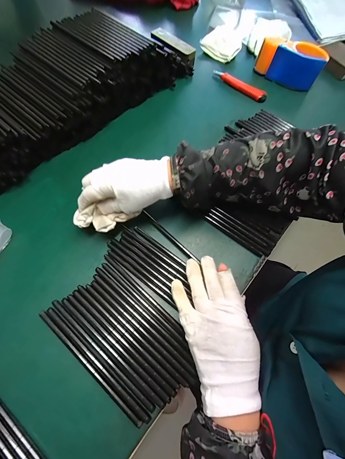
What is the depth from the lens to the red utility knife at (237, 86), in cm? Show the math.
Edge pixels: (213, 72), (266, 99)
True size across the line of sight ~ 13.0 cm
Size in the image = sqrt((266 - 213)**2 + (99 - 72)**2) = 59 px
Focal length ~ 210 px
Depth = focal length * true size / size in the image = 210 * 13.0 / 59 = 46.3 cm
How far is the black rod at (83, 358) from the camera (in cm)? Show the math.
Edge pixels: (45, 311), (143, 422)
True size across the line of sight ~ 17.3 cm
Size in the image = sqrt((143 - 45)**2 + (422 - 311)**2) = 148 px
Depth = focal length * true size / size in the image = 210 * 17.3 / 148 = 24.5 cm
